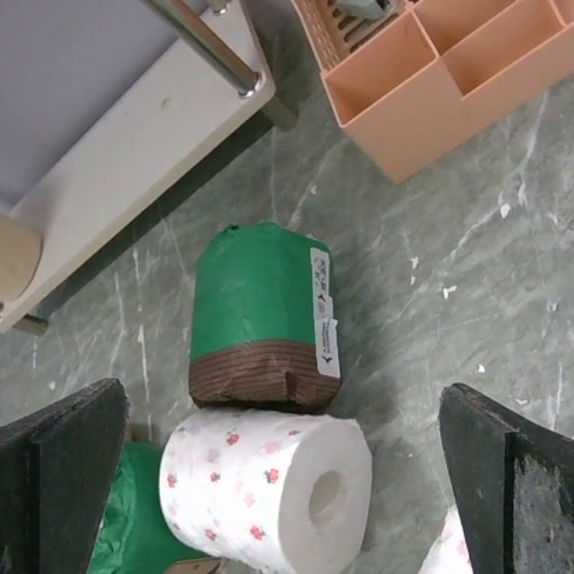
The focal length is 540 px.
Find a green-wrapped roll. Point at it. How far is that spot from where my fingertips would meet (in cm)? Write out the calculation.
Where the fingertips would meet: pixel (291, 388), depth ~ 14.9 cm
Green-wrapped roll: pixel (258, 297), depth ~ 39.3 cm
Forward = object depth - fingertip depth = 39.3 - 14.9 = 24.4 cm
Right of the fingertips ~ -2.9 cm
Down from the fingertips ~ -3.8 cm
Distance = sqrt(forward**2 + right**2 + down**2) = sqrt(24.4**2 + (-2.9)**2 + (-3.8)**2) = 24.9 cm
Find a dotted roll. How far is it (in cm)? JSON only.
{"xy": [265, 497], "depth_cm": 32.7}
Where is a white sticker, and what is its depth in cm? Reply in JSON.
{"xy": [324, 331], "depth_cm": 40.2}
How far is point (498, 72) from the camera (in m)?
0.40
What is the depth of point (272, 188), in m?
0.57
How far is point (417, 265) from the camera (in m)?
0.44
